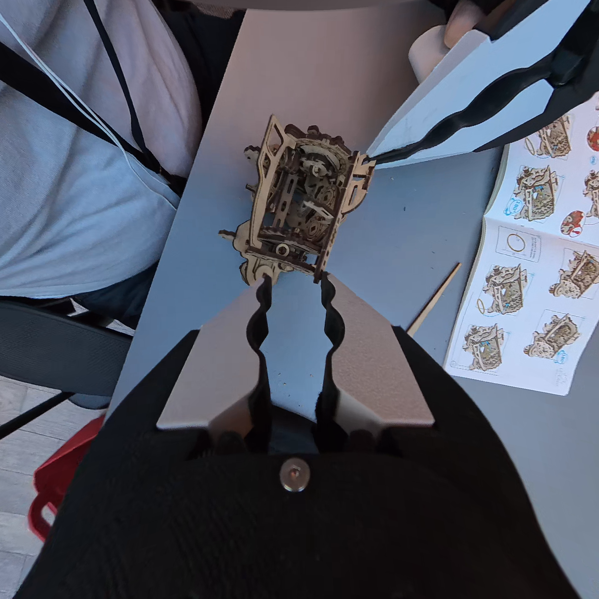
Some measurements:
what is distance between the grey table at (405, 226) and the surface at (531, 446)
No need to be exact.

approx. 267 millimeters

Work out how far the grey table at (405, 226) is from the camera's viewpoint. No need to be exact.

approx. 227 millimeters

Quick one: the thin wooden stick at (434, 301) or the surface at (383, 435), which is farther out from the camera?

the thin wooden stick at (434, 301)

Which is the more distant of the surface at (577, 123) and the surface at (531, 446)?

the surface at (531, 446)

